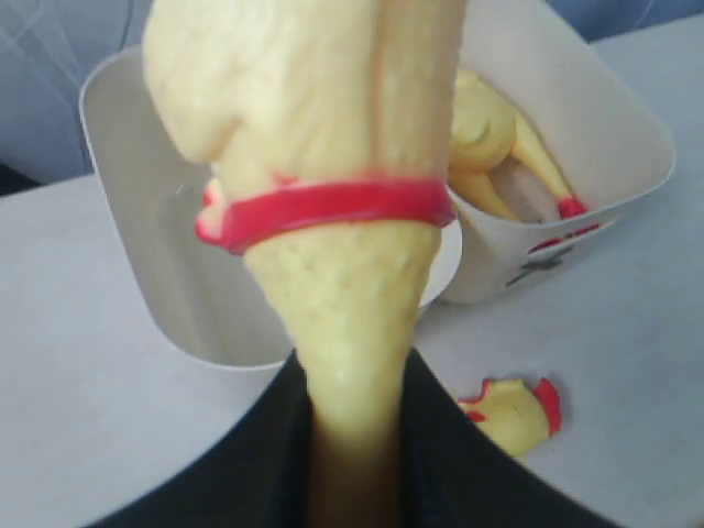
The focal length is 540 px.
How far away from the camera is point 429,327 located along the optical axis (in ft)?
1.433

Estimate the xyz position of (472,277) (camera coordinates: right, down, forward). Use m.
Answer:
(0.087, 0.028, 0.386)

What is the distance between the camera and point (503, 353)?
433mm

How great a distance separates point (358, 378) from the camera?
0.086 metres

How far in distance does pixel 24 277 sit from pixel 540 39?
457mm

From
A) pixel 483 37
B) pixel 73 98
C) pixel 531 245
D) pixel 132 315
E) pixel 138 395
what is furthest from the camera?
pixel 73 98

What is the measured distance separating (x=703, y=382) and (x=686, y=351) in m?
0.026

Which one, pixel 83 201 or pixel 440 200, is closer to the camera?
pixel 440 200

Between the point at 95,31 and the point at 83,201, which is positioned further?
the point at 95,31

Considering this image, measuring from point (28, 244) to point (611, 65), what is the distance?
2.020 feet

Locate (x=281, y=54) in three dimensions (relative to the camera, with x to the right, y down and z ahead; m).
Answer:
(-0.010, -0.026, 0.077)

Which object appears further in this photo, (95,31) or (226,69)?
(95,31)

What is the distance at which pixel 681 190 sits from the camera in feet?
1.745

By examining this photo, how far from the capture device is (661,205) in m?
0.520

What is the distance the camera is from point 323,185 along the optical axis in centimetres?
8.2

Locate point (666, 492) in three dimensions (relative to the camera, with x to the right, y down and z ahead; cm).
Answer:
(22.5, 18.1, 38.9)

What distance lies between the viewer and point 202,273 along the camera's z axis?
432 mm

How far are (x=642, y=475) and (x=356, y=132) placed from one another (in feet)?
1.376

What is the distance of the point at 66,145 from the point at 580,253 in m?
0.571

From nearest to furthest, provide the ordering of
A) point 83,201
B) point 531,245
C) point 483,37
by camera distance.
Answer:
point 531,245 → point 83,201 → point 483,37

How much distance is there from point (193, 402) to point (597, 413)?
301 millimetres

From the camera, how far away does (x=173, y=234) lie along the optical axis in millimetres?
441

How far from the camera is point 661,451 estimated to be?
40.4cm
